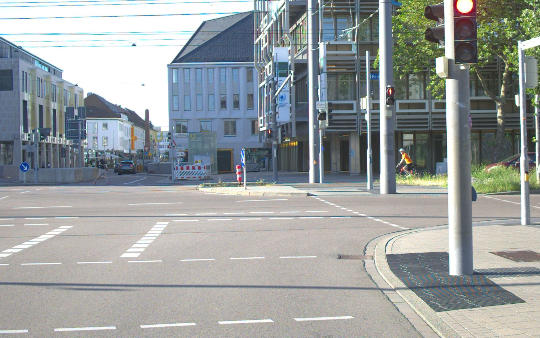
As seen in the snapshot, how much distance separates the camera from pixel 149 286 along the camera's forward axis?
35.6 ft

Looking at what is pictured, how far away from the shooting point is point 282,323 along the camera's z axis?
8545 millimetres

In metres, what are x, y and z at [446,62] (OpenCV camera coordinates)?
(12.44, -7.12, 67.38)

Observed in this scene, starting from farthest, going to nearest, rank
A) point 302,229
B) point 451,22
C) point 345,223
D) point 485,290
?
point 451,22
point 345,223
point 302,229
point 485,290

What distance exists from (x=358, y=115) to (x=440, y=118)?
572 centimetres

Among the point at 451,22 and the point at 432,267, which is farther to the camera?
the point at 451,22

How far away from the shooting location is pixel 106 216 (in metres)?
22.1

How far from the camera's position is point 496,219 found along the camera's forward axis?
20953 mm

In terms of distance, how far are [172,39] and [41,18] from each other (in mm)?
5005

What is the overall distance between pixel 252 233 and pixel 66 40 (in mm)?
20899

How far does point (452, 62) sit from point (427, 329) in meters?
60.8

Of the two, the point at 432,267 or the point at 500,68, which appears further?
the point at 500,68

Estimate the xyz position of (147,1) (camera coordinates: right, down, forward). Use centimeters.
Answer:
(-424, -574, 3390)

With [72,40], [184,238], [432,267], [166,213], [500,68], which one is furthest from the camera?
[500,68]

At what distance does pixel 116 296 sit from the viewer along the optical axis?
10.00m

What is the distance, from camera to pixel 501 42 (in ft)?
209

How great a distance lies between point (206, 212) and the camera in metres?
23.0

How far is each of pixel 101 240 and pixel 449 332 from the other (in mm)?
9313

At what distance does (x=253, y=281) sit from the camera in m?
11.2

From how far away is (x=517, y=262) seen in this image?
12806mm

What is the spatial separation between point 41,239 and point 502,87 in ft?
182

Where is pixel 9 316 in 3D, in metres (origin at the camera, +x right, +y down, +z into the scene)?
(-2.37, 1.37, 8.81)

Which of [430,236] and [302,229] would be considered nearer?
[430,236]
